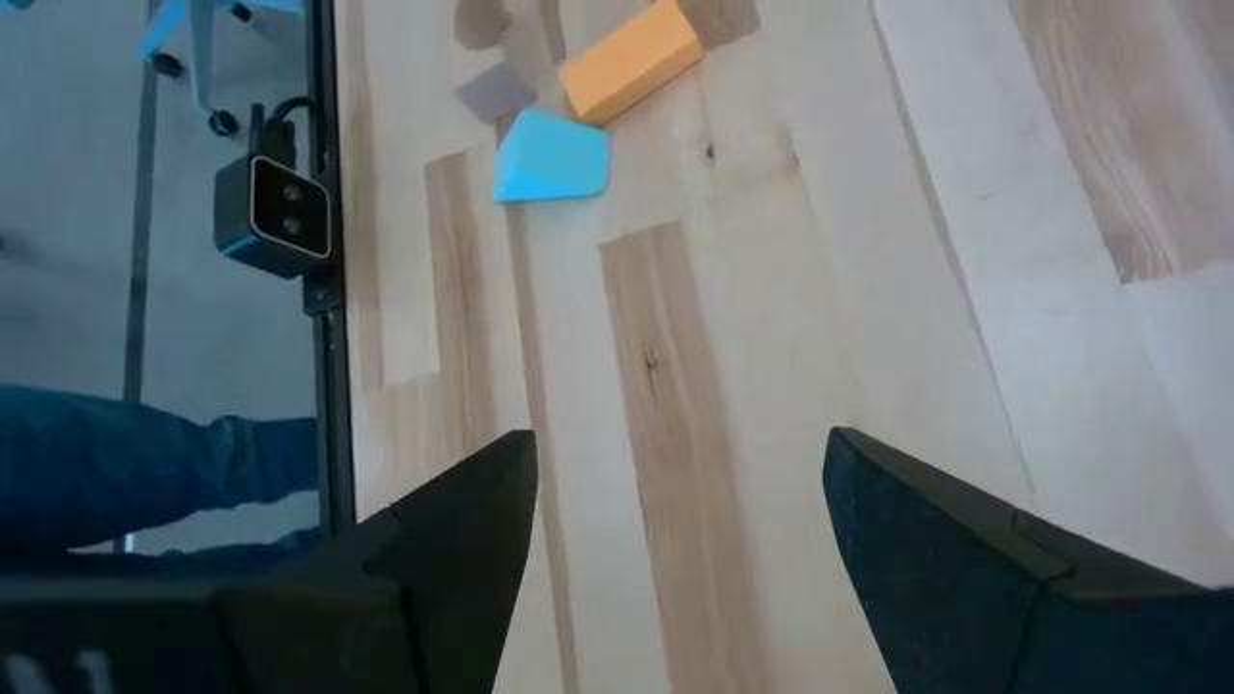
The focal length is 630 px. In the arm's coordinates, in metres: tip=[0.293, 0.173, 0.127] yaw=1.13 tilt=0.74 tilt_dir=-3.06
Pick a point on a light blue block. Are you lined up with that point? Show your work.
Light blue block: pixel (554, 153)
Going straight down, the gripper lands at: (802, 491)
Gap right in the picture ~ -0.092 m
Gap up in the picture ~ 0.145 m
Picture right, in the arm's axes = (cos(yaw), sin(yaw)) = (cos(1.13), sin(1.13)) = (0.427, 0.904)
Picture up, in the arm's axes = (-sin(yaw), cos(yaw)) = (-0.904, 0.427)
Move = gap right * picture right + gap up * picture up = -0.092 * (0.427, 0.904) + 0.145 * (-0.904, 0.427) = (-0.170, -0.021) m
Goal = tip + move = (0.293, 0.173) + (-0.170, -0.021) = (0.123, 0.152) m
Length of the move = sqrt((-0.170)**2 + (-0.021)**2) = 0.171 m
Lined up (within 0.02 m)? 0.171 >= 0.02, so no
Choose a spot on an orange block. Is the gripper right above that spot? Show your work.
Orange block: pixel (644, 54)
Going straight down, the gripper lands at: (802, 491)
Gap right in the picture ~ -0.049 m
Gap up in the picture ~ 0.185 m
Picture right, in the arm's axes = (cos(yaw), sin(yaw)) = (cos(1.13), sin(1.13)) = (0.427, 0.904)
Picture up, in the arm's axes = (-sin(yaw), cos(yaw)) = (-0.904, 0.427)
Move = gap right * picture right + gap up * picture up = -0.049 * (0.427, 0.904) + 0.185 * (-0.904, 0.427) = (-0.188, 0.035) m
Goal = tip + move = (0.293, 0.173) + (-0.188, 0.035) = (0.105, 0.208) m
Length of the move = sqrt((-0.188)**2 + 0.035**2) = 0.191 m
Lined up (within 0.02 m)? 0.191 >= 0.02, so no
